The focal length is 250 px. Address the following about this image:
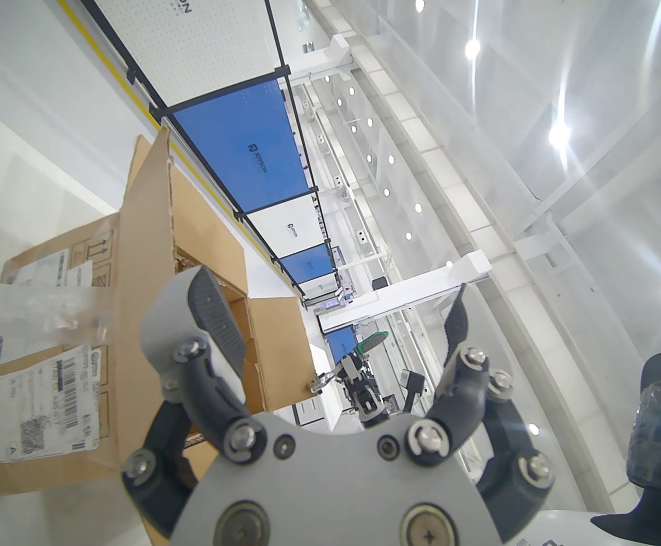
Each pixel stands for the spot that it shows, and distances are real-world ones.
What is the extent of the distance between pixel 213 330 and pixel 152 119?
8.439ft

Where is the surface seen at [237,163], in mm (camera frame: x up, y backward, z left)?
(1149, -2551, 1050)

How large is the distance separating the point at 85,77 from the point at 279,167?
1.703 metres

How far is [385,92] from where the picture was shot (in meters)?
5.967

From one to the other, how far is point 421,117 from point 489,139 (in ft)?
6.338

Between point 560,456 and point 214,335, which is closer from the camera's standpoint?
point 214,335

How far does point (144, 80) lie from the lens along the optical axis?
1708 mm

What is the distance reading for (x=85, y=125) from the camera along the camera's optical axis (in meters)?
1.170

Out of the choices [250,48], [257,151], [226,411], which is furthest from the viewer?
[257,151]

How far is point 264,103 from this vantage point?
6.980 feet

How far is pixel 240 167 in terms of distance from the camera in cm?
259.1

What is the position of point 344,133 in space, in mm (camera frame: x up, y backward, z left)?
(4541, -7927, -221)

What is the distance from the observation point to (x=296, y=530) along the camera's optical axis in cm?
4.6

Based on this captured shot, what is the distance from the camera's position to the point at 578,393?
396.4 cm

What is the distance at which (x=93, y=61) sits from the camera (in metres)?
1.306

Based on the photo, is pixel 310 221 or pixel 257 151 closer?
pixel 257 151

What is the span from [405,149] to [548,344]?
5168 millimetres

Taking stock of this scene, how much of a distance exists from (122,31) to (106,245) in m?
2.289

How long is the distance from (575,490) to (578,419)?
184.1 centimetres

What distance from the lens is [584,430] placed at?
3794 mm

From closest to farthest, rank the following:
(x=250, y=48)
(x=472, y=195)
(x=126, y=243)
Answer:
1. (x=126, y=243)
2. (x=250, y=48)
3. (x=472, y=195)

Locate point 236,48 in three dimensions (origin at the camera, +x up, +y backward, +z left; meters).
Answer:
(1.659, -1.729, 0.749)

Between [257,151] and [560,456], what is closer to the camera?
[257,151]
